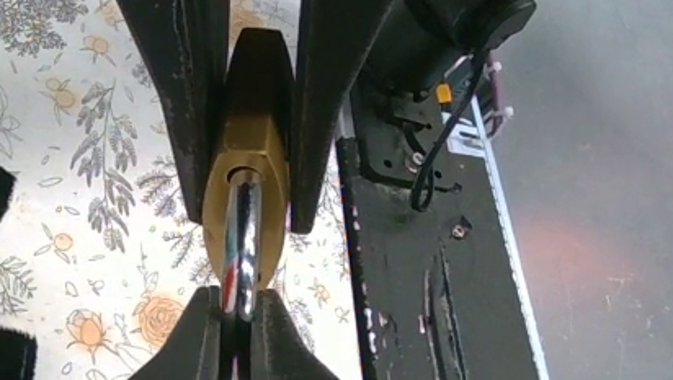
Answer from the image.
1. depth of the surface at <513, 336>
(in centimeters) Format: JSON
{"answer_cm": 45.6}
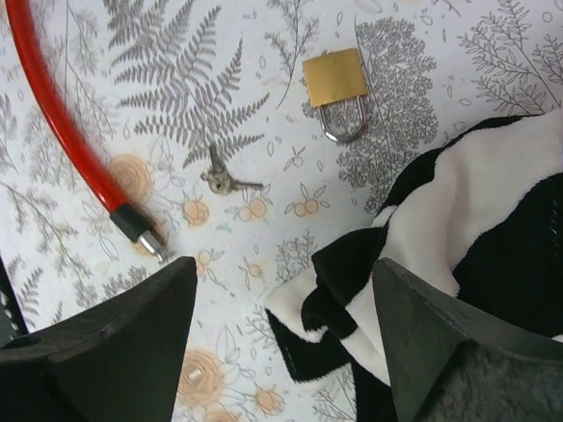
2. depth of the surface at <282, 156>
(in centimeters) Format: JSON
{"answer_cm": 28.4}
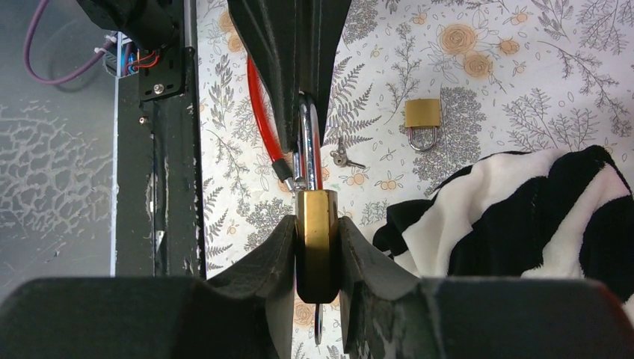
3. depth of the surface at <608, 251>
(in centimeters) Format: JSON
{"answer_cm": 20.9}
